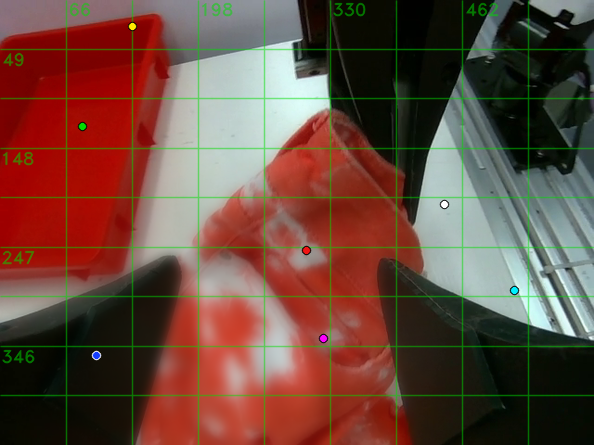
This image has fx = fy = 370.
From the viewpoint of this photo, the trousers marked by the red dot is 17.7 centimetres away.
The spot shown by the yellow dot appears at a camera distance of 59.2 centimetres.
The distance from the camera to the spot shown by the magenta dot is 20.5 centimetres.
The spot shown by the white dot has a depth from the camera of 44.2 centimetres.
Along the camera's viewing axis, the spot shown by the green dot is 59.6 centimetres out.
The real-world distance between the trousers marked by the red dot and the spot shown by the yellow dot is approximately 59.9 centimetres.
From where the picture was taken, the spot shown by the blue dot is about 8.9 centimetres away.
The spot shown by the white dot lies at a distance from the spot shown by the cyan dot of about 12.3 centimetres.
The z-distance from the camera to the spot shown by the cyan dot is 38.4 centimetres.
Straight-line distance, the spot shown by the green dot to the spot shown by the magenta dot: 58.0 centimetres.
